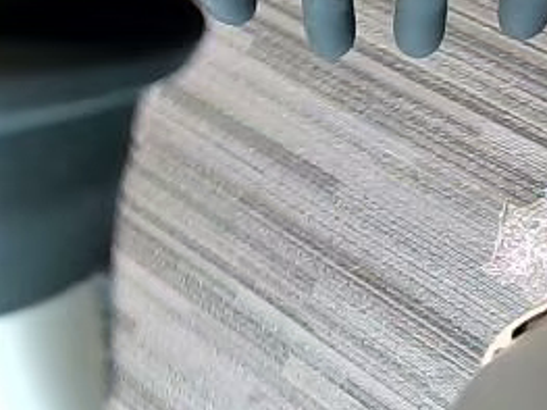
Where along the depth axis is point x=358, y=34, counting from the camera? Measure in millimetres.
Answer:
approx. 653 mm
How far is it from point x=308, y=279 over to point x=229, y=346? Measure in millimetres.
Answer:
approx. 139 mm
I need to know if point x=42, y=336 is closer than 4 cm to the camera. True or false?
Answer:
false
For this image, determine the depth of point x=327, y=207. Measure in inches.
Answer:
approx. 27 in
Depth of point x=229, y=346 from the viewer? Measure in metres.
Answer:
approx. 0.76 m
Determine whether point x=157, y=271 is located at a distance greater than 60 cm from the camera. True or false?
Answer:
true
